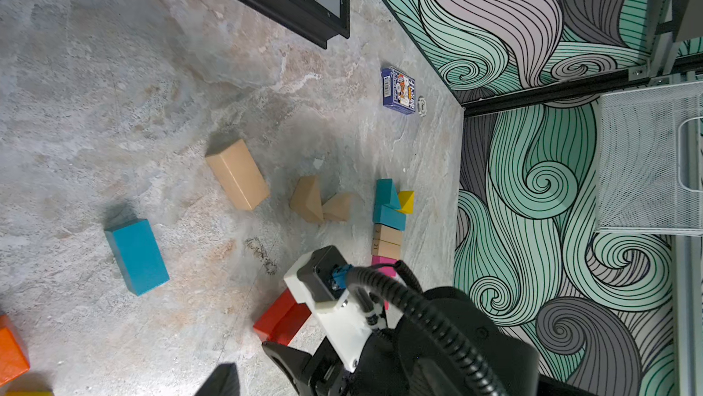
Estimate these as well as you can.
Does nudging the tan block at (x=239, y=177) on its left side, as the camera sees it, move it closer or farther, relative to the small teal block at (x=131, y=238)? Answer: Farther
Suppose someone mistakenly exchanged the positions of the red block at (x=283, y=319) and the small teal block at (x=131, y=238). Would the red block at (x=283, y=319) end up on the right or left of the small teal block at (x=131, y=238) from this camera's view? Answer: Left
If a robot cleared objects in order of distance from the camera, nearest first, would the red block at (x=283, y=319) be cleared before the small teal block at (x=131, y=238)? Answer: No
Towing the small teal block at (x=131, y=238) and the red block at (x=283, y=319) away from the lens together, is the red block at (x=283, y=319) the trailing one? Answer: No
